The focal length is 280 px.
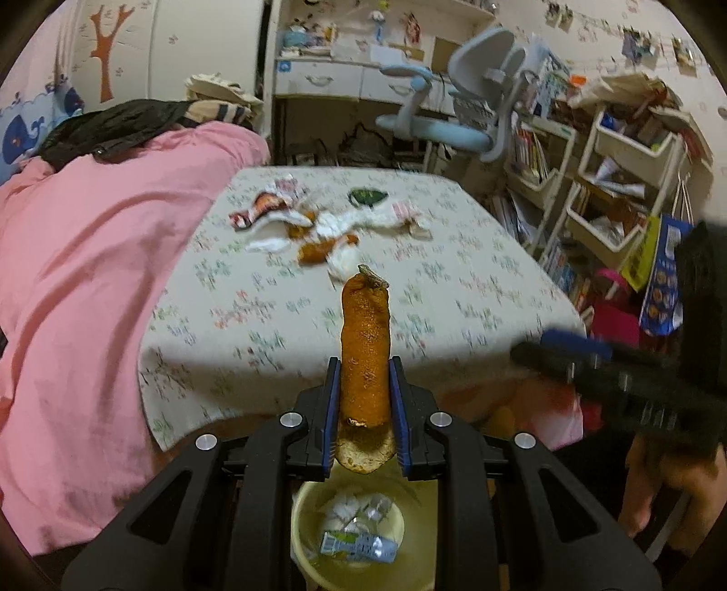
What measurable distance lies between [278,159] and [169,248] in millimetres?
1333

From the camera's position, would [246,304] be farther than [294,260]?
No

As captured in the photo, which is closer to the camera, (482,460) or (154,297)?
(482,460)

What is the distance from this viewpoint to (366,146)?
162.7 cm

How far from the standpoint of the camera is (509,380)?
1.059ft

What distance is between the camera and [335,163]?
1.542 meters

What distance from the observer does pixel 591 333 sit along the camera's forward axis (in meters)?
0.611

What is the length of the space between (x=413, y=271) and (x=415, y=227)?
0.090 metres

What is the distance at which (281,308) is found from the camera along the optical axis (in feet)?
0.804

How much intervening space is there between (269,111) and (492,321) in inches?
50.21

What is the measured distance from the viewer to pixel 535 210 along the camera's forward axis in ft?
3.071

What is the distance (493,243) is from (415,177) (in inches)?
11.46

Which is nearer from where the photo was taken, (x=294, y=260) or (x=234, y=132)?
(x=294, y=260)

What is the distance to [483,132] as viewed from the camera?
30.41 inches

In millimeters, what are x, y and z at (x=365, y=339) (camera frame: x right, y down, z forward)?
(2, 19, 119)

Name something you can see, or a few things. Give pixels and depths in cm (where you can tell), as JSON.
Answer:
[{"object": "round yellow plastic bin", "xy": [301, 536]}, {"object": "long orange fruit peel", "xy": [365, 345], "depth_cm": 11.8}, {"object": "pink quilted bed cover", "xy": [91, 282]}]

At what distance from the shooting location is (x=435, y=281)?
0.308 meters

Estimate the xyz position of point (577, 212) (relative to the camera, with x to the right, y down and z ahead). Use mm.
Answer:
(711, -274, 692)
